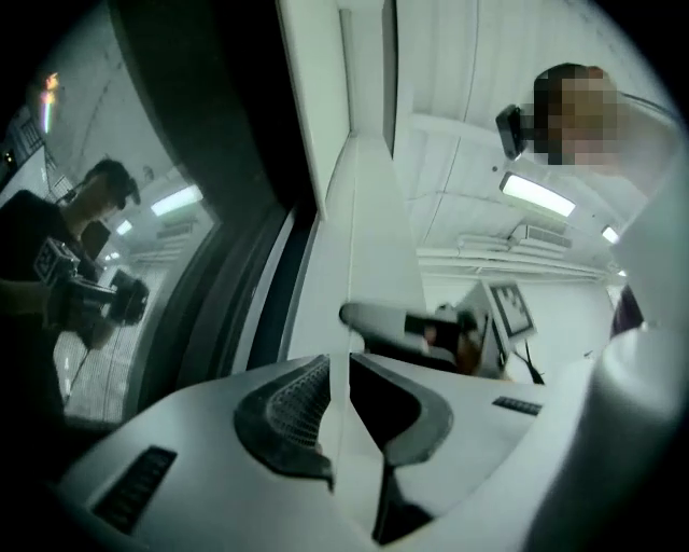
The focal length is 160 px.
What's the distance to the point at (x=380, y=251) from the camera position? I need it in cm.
33.5
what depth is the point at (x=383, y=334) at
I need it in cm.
12.9
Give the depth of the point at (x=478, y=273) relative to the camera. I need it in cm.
187.8
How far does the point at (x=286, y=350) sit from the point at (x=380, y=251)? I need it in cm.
25.8
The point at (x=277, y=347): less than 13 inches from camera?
yep
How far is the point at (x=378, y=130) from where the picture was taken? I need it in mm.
821
